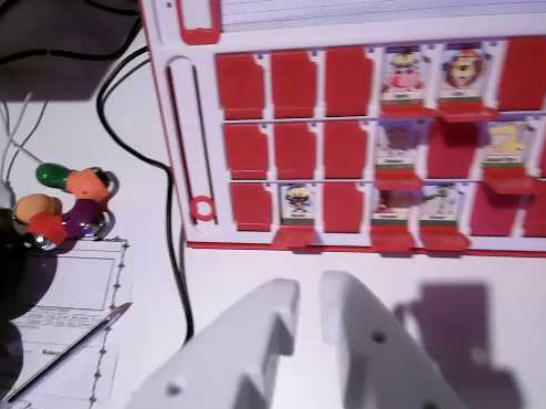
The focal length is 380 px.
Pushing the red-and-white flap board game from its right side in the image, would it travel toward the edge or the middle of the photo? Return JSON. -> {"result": "the middle"}
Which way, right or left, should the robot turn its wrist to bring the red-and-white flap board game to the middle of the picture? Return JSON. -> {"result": "right"}
